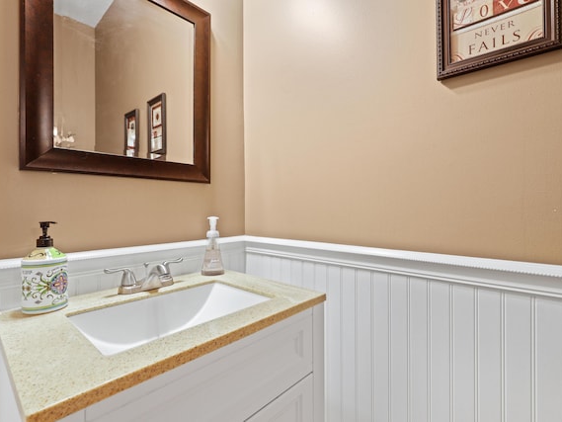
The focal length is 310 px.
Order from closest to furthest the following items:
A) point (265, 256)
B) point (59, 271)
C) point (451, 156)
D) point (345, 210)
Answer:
point (59, 271) < point (451, 156) < point (345, 210) < point (265, 256)

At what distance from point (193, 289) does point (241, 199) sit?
0.51 m

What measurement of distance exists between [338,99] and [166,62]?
63 centimetres

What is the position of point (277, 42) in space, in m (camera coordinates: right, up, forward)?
(-0.02, 0.68, 1.25)

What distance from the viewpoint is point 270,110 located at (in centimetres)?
128

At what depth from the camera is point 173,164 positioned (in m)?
1.10

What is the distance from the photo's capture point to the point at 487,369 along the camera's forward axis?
0.79 metres

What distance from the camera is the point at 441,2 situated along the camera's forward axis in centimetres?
85

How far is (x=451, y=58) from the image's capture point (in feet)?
2.77

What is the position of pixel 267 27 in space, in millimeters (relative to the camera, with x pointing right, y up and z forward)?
(-58, 771, 1286)

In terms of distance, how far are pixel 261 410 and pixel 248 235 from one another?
772 millimetres

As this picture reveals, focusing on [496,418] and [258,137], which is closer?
[496,418]

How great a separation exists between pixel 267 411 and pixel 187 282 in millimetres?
478

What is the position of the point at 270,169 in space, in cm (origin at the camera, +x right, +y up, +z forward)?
(-5, 17, 128)

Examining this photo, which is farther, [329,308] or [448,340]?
[329,308]

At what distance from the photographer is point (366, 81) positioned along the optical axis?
1.00 m

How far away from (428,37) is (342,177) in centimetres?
47

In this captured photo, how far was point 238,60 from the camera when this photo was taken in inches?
53.4

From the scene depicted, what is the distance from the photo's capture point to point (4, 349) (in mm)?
553

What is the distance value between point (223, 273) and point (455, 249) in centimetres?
74

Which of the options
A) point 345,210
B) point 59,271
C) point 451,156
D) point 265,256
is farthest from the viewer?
point 265,256

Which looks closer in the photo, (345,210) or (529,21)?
(529,21)

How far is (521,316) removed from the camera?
0.74 meters
